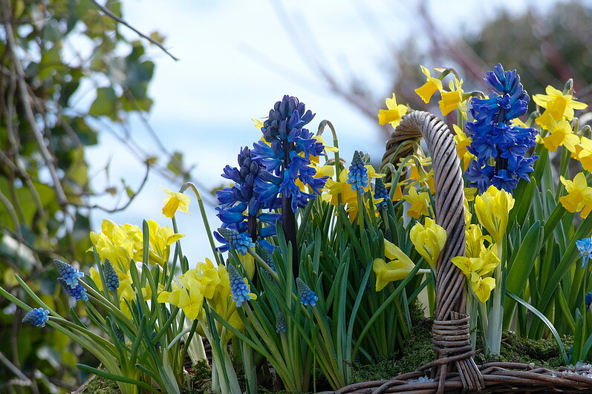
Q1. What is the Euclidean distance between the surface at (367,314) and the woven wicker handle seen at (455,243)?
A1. about 12 cm

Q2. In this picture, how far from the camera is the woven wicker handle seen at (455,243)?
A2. about 97 cm

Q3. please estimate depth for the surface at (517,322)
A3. about 111 cm

